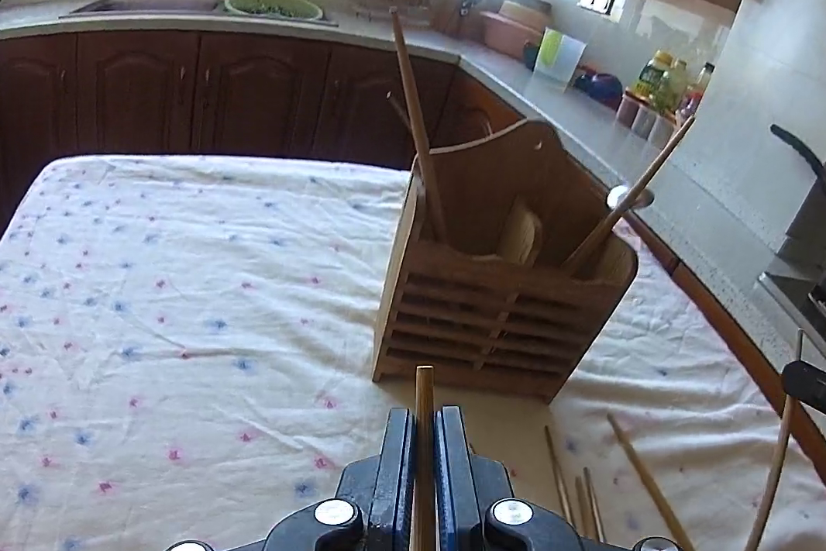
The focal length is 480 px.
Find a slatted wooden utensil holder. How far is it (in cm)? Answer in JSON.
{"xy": [482, 306], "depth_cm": 29.1}
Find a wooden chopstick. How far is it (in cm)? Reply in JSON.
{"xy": [788, 408], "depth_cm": 18.7}
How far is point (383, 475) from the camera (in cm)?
9.0
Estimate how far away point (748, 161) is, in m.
0.755
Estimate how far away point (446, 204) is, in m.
0.304
